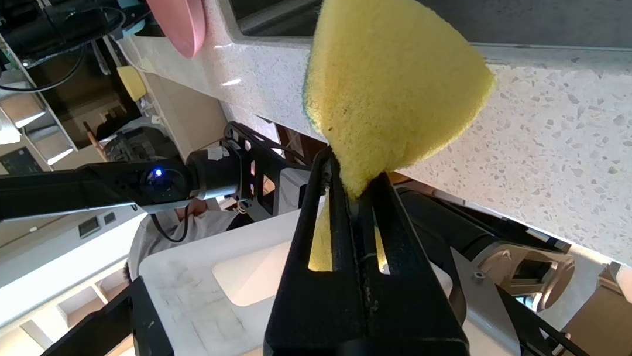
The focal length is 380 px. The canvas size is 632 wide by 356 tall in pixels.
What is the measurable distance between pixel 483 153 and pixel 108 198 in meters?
0.509

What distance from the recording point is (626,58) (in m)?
0.156

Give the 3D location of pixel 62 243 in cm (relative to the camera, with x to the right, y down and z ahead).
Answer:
(-234.0, 60.4, 344.4)

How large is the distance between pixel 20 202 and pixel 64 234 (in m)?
3.658

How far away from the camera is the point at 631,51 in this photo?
0.520 feet

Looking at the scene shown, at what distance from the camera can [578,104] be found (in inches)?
6.74

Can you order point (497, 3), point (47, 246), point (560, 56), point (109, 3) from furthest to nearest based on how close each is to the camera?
point (47, 246) → point (109, 3) → point (497, 3) → point (560, 56)

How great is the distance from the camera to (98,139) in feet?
4.678

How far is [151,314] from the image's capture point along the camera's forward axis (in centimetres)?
29.4

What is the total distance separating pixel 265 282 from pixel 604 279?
3.912 ft

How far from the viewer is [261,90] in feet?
1.516

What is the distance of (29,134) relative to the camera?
1.298m

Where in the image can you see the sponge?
[391,80]

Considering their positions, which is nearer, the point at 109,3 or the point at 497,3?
the point at 497,3

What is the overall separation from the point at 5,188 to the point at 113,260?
3684 millimetres

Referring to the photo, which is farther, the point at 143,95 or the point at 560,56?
the point at 143,95

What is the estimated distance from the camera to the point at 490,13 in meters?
0.262

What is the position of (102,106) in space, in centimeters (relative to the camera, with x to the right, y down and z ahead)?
(-80.9, -26.9, 141.5)
